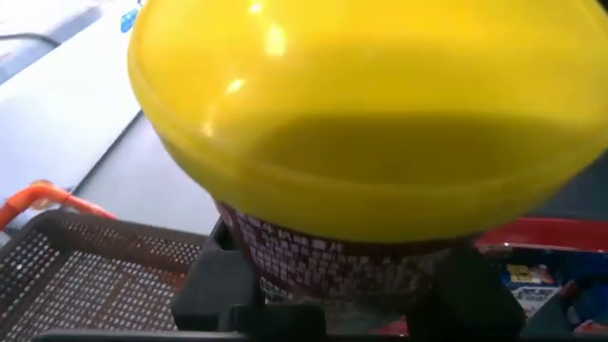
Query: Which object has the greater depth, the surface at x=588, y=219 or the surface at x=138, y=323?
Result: The surface at x=138, y=323
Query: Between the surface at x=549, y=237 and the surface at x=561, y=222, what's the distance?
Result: 2.3 centimeters
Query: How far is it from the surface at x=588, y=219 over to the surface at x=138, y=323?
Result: 60.1 centimeters
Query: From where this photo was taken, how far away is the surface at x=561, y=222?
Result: 36.2 centimeters
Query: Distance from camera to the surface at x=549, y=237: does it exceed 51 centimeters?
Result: Nope
